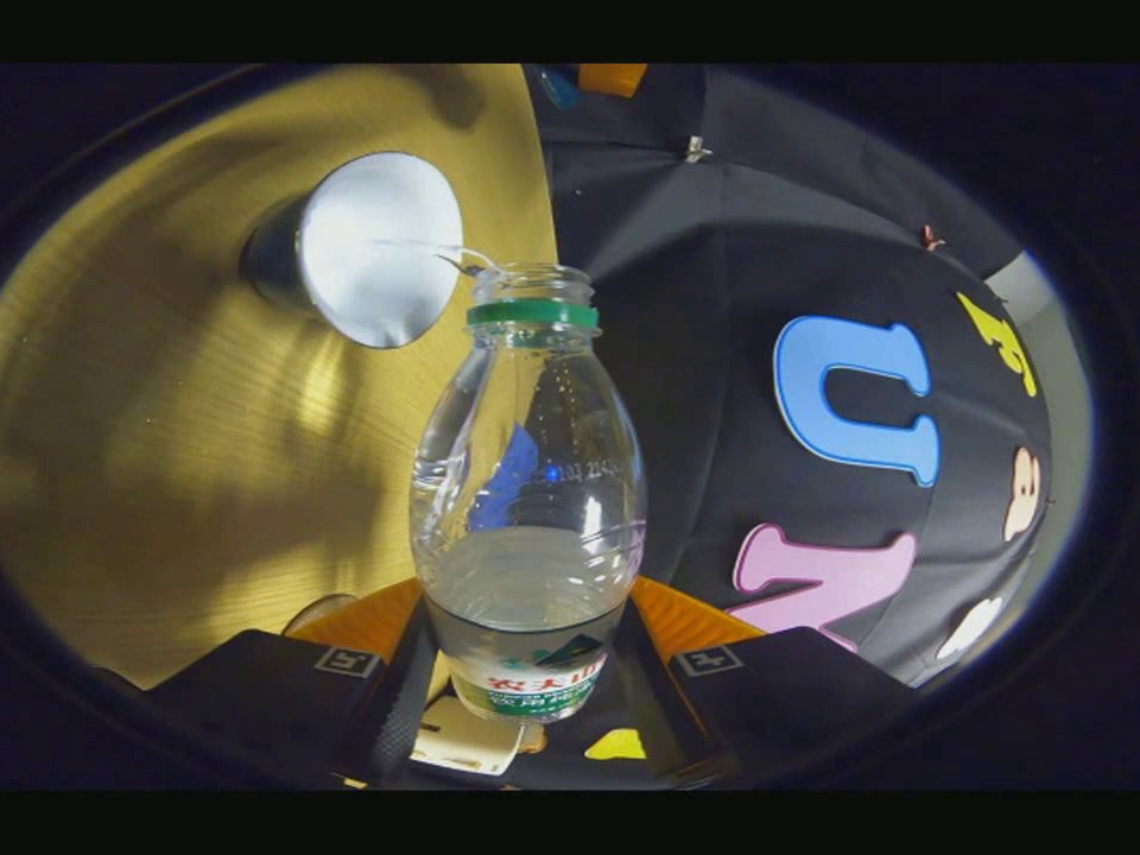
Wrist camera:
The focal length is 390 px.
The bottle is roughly 6.2 centimetres across.
